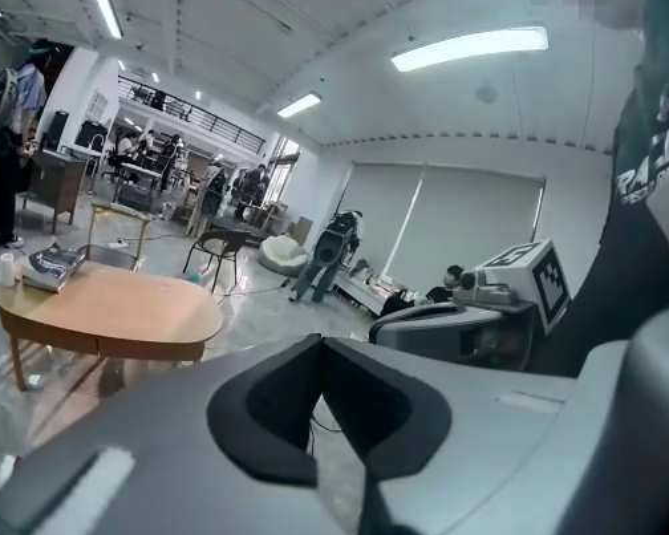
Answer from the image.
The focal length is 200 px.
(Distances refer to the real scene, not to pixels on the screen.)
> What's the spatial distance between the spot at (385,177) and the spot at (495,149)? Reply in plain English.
The straight-line distance between the spot at (385,177) and the spot at (495,149) is 1.91 m.
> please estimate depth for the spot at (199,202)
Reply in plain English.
The z-distance from the camera to the spot at (199,202) is 2.70 m.
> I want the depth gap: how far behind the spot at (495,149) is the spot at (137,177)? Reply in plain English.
From the viewpoint, the spot at (137,177) is farther than the spot at (495,149) by approximately 0.65 m.
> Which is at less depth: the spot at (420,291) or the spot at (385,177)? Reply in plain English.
In this photo, of the spot at (420,291) and the spot at (385,177), the one closer to the camera is the spot at (420,291).
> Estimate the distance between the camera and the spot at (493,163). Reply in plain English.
Relative to the camera, the spot at (493,163) sits at a depth of 2.07 m.
